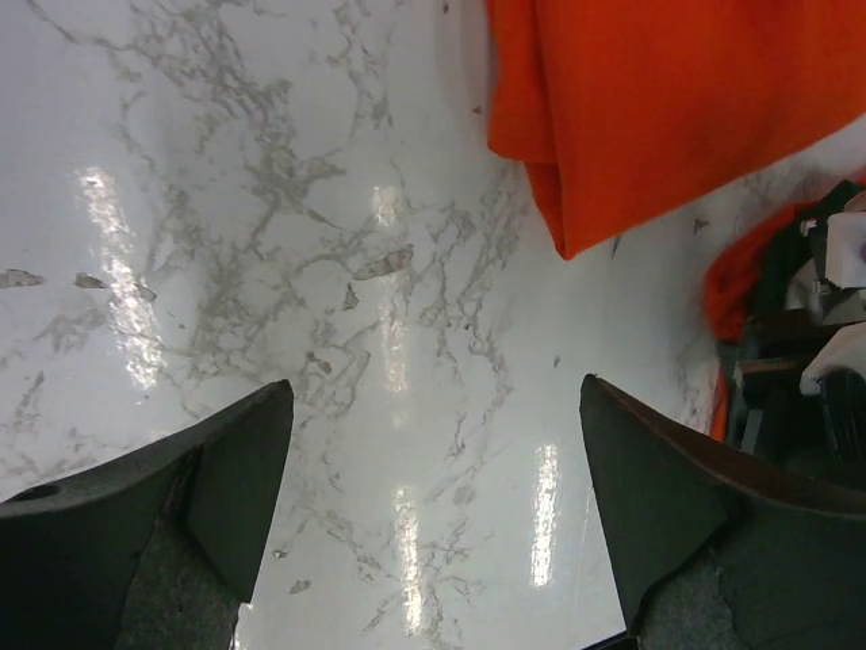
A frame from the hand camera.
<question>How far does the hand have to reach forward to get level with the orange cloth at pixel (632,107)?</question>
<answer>Approximately 11.0 cm.</answer>
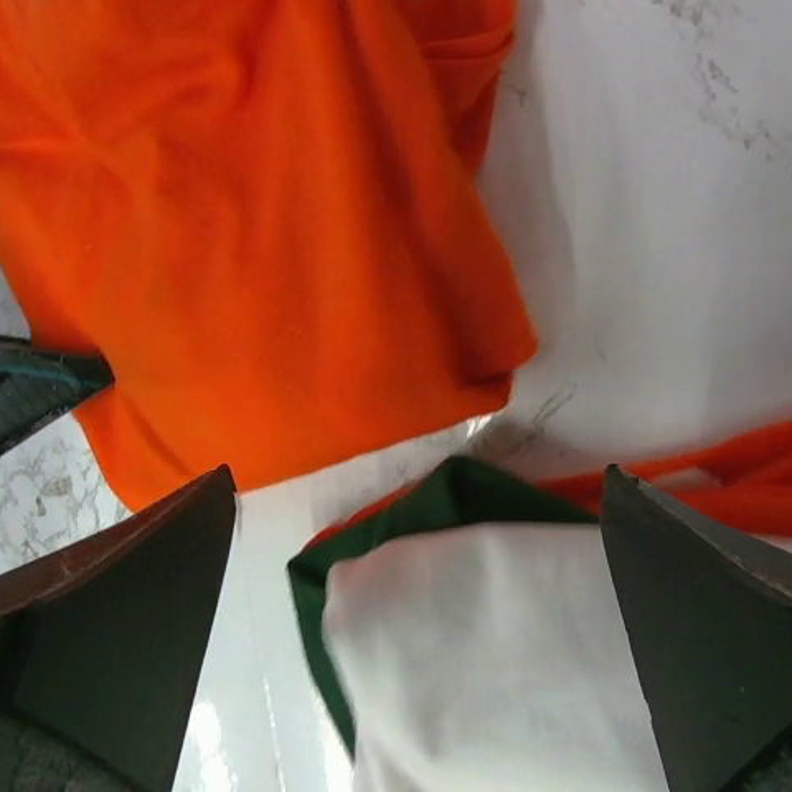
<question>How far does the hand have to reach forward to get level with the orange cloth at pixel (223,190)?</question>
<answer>Approximately 8.4 cm.</answer>
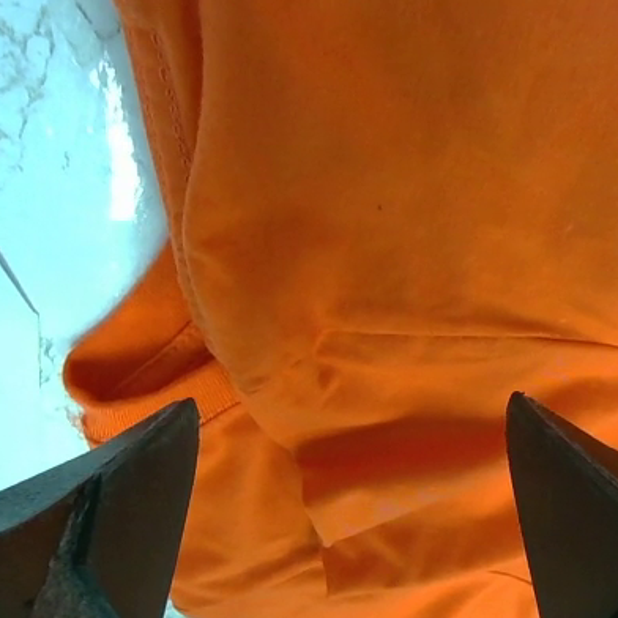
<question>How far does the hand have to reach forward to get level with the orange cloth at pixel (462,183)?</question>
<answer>Approximately 3.9 cm.</answer>
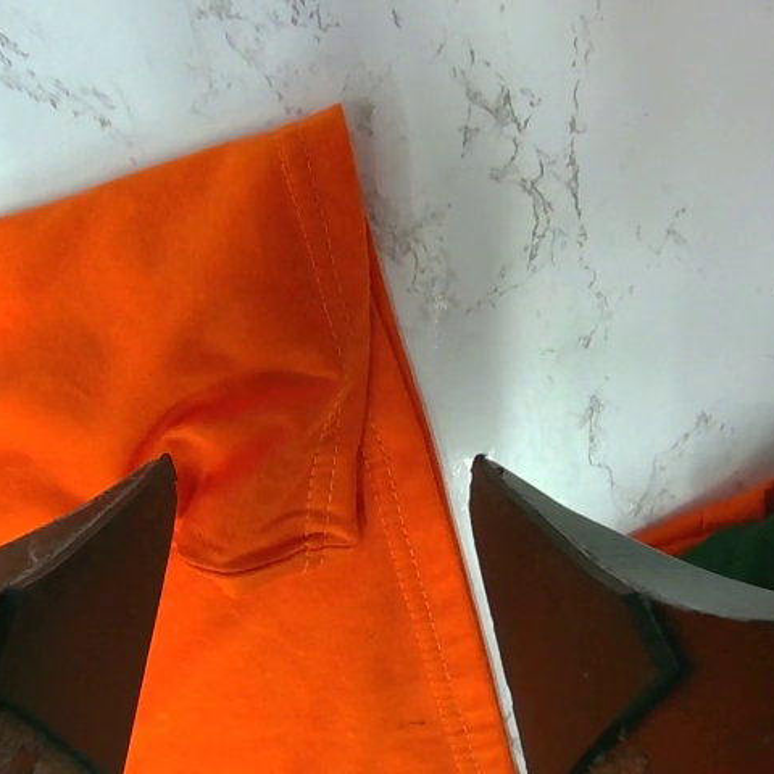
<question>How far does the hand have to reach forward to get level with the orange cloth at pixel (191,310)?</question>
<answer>Approximately 3.8 cm.</answer>
